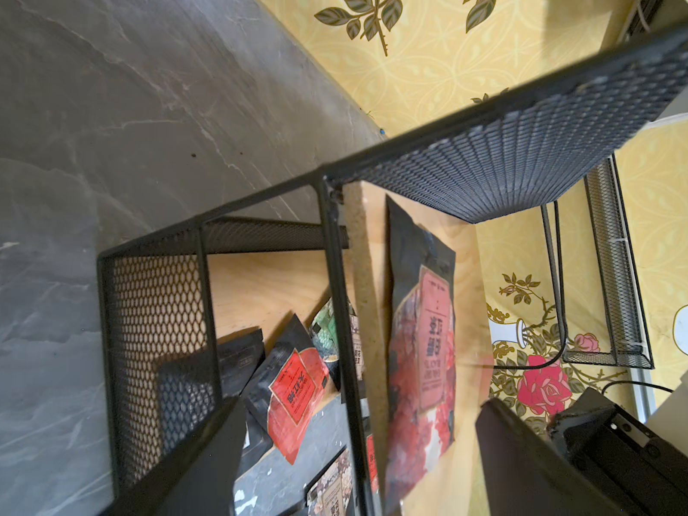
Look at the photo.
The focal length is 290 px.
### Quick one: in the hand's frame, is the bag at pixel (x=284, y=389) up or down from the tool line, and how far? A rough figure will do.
down 120 mm

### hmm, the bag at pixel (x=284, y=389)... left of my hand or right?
left

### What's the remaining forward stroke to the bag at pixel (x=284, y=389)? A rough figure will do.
105 mm

